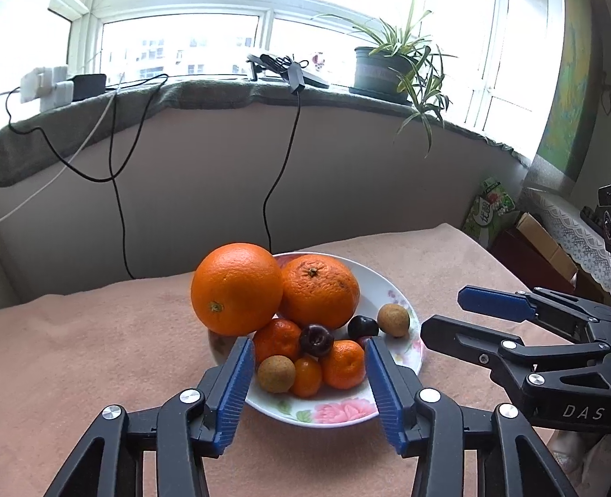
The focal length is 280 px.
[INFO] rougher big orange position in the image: (318, 289)
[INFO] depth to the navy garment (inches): No navy garment in view
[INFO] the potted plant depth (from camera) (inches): 17.8
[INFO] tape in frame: False
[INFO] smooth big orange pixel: (237, 287)
